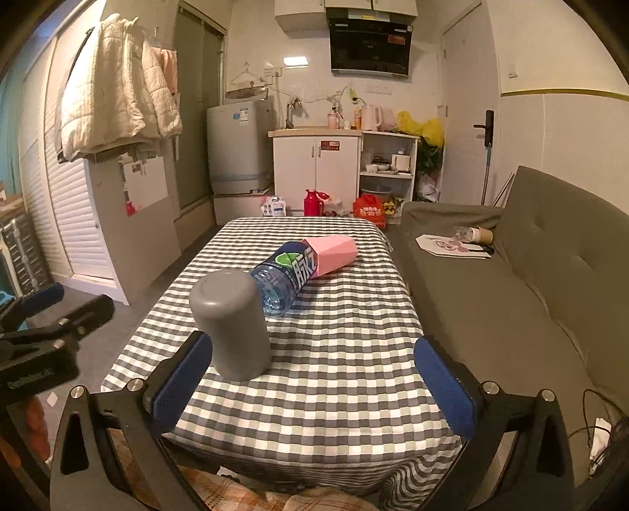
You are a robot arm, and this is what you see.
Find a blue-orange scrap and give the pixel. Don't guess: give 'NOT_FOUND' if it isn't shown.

NOT_FOUND

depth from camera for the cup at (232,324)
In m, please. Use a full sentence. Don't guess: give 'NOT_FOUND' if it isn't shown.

The distance from the camera to the cup at (232,324) is 0.191 metres.

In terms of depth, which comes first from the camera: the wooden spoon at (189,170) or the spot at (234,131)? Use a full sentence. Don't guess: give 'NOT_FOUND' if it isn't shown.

NOT_FOUND

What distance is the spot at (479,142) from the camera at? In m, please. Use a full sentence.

The z-distance from the camera to the spot at (479,142) is 1.217 metres.

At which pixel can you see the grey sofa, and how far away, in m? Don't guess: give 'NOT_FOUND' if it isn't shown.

(511,298), 0.634 metres

